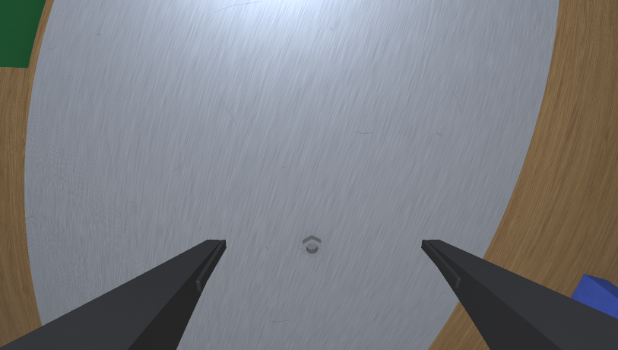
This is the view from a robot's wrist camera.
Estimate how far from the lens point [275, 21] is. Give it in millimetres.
About 222 mm
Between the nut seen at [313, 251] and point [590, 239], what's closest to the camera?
The nut seen at [313, 251]
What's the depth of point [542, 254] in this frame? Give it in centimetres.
About 116.9 cm
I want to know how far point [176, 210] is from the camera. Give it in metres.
About 0.255 m
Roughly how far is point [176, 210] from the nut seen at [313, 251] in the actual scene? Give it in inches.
About 5.1 in
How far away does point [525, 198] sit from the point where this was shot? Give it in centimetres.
About 109.6 cm
